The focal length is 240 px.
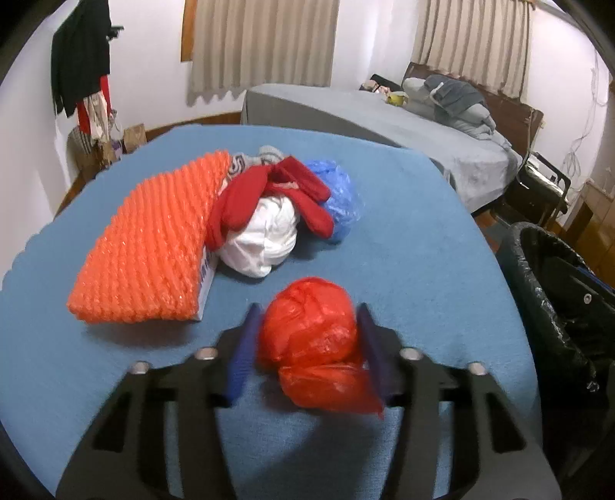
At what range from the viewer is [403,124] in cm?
86.0

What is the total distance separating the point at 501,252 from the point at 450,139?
979mm

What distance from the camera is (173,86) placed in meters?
1.509

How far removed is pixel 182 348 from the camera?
11.6 centimetres

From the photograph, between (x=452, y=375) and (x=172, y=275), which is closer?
(x=452, y=375)

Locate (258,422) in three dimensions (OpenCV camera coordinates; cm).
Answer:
(-2.6, 8.5, 9.4)

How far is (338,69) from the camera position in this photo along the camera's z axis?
2256 millimetres

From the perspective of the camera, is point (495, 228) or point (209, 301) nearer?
point (209, 301)

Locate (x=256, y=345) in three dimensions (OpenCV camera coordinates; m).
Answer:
(-0.024, 0.042, 0.100)

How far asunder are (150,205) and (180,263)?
0.217 feet

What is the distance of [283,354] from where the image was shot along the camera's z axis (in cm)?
9.3

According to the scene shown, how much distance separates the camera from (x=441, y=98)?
1.192 metres

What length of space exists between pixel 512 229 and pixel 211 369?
359 millimetres

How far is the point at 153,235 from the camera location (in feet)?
0.380

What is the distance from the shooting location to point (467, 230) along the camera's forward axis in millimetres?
239

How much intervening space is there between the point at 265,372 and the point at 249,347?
35mm

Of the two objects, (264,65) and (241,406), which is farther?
(264,65)

